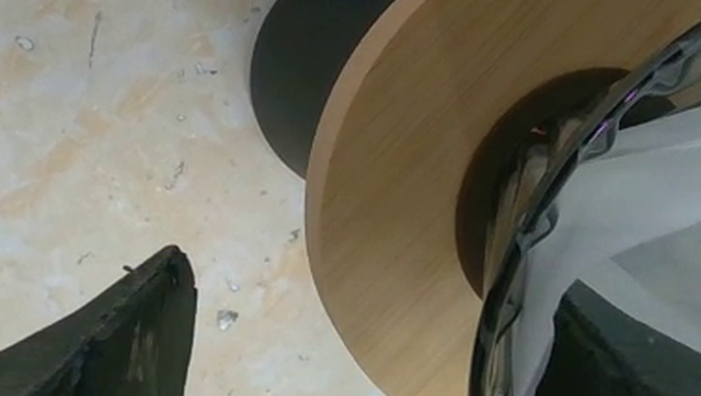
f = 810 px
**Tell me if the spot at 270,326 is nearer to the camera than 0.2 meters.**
no

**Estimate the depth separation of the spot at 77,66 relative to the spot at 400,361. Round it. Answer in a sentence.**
The offset in depth of the spot at 77,66 relative to the spot at 400,361 is 0.09 meters.

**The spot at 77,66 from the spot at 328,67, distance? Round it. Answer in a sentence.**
The direct distance between the spot at 77,66 and the spot at 328,67 works out to 0.09 meters.

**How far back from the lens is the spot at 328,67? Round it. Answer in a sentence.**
The spot at 328,67 is at a depth of 0.27 meters.

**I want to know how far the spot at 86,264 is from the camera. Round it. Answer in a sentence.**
In camera coordinates, the spot at 86,264 has a depth of 0.30 meters.

